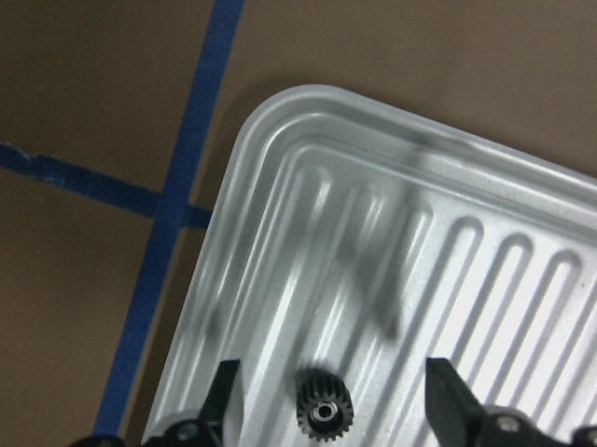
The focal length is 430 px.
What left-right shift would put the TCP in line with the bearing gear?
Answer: Left by 3 mm.
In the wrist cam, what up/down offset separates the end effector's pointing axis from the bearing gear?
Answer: Down by 11 mm.
